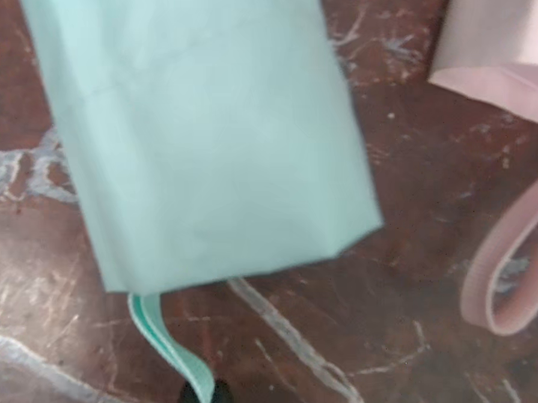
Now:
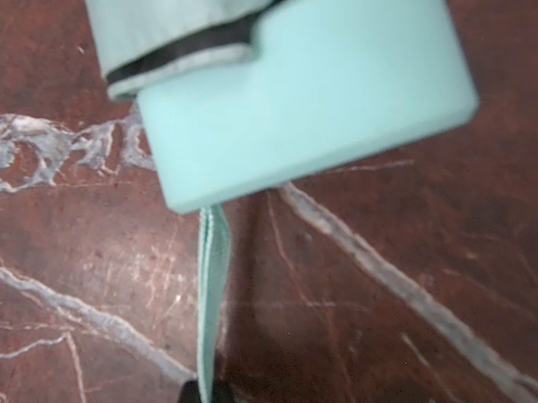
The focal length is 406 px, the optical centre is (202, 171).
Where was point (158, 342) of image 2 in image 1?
[52, 359]
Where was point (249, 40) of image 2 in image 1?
moved
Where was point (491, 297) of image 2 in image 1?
[313, 310]
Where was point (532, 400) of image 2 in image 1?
[331, 379]
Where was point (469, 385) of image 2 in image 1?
[296, 372]
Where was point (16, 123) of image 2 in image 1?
out of view
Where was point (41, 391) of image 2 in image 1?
out of view
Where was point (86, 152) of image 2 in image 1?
out of view
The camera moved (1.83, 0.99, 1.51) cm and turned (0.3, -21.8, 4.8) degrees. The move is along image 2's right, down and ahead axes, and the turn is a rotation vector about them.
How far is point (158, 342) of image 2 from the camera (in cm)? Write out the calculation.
Same point in image 1: (52, 359)
Lens distortion: small, but non-square pixels can throw off triangulation
Estimated depth ≈ 10.4 cm
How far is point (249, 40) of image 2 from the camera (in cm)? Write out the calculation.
Same point in image 1: it moved, so can't triangulate
Estimated depth ≈ 5.9 cm
